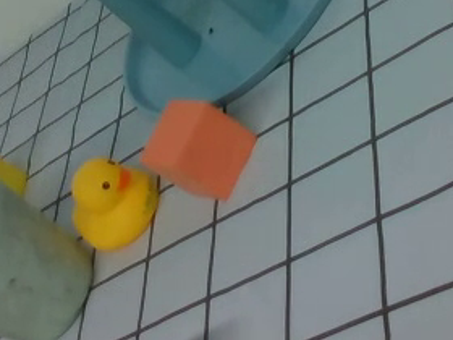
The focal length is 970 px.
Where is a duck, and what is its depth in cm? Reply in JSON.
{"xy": [114, 196], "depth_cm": 44.5}
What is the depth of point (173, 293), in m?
0.414
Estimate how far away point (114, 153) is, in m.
0.515
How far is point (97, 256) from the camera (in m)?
0.472
